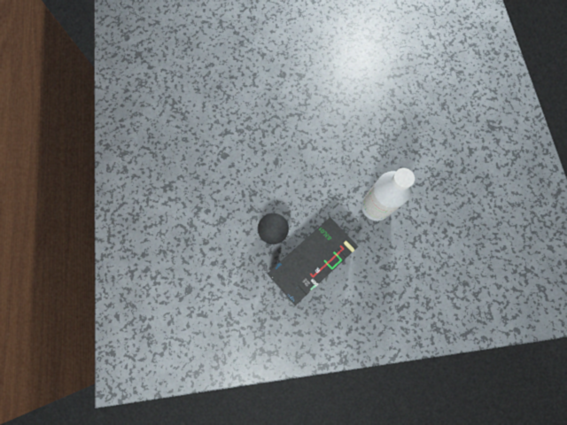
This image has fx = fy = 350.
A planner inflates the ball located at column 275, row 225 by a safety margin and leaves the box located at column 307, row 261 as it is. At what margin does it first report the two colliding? 2.7 cm.
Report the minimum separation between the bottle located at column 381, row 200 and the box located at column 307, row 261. 6.8 cm.
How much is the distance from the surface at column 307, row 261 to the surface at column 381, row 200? 15.6 cm.
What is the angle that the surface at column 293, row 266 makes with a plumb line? 90°.
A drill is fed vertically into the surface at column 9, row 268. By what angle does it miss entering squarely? 90°.
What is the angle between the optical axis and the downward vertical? 15°.
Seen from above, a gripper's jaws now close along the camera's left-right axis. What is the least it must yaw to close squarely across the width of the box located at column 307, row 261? 46°.
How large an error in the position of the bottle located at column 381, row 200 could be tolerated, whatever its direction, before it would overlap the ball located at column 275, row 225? 14.6 cm.
